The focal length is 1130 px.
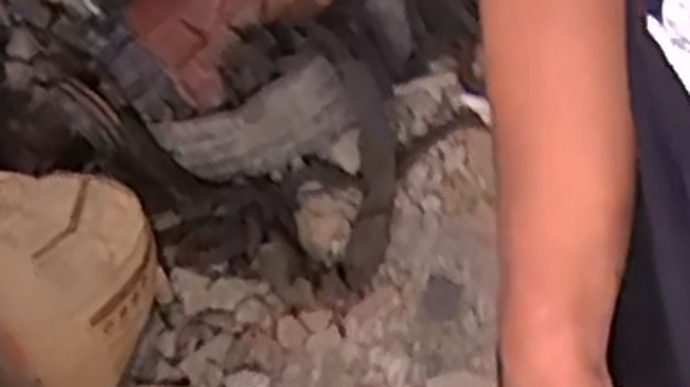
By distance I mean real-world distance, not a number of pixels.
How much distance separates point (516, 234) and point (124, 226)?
4.084 ft

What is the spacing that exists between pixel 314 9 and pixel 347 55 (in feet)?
0.537

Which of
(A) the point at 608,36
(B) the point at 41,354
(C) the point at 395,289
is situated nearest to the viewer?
(A) the point at 608,36

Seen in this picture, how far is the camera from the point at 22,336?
1537 millimetres

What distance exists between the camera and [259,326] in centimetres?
173.8

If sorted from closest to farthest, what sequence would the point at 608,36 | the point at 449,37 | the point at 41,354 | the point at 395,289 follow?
the point at 608,36 → the point at 41,354 → the point at 395,289 → the point at 449,37

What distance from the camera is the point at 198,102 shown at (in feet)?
6.154

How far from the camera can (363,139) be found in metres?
1.844

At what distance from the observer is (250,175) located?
6.145 feet

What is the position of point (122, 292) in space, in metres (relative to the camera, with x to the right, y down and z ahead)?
(-0.308, 0.137, 1.609)

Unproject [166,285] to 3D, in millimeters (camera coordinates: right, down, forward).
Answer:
(-270, 140, 1756)

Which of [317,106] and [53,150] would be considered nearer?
[317,106]

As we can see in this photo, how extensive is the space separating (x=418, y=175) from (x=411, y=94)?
190mm

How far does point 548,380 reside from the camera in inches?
17.83

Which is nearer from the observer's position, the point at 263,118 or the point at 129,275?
the point at 129,275

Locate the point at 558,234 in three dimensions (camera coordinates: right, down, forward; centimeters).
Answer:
(9.1, 1.8, 47.3)

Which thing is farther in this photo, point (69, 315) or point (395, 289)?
point (395, 289)

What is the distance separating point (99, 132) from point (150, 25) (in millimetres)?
196

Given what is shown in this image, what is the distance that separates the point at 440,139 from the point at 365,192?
0.173 metres

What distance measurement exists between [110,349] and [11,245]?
199 mm

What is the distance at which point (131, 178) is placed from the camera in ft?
6.256

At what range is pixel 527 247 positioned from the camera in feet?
1.569

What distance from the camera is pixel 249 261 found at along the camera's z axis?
1788mm
